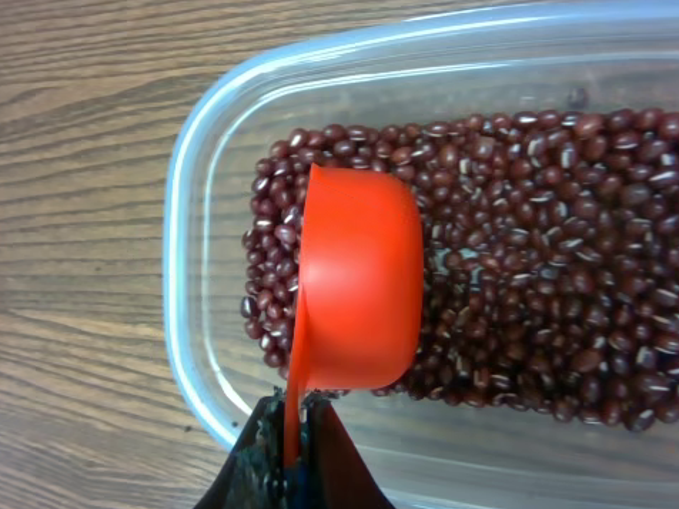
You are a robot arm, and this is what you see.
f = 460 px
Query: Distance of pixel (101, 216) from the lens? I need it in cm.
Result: 22.3 cm
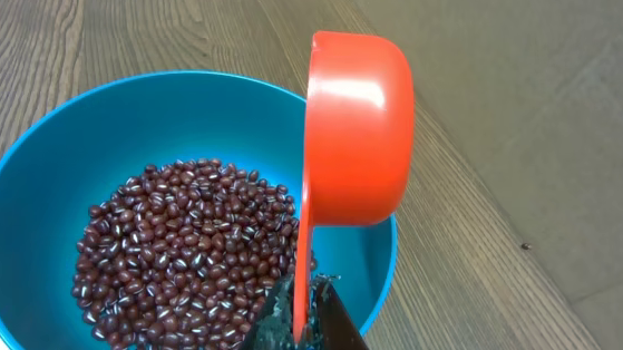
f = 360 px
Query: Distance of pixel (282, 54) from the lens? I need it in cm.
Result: 43.0 cm
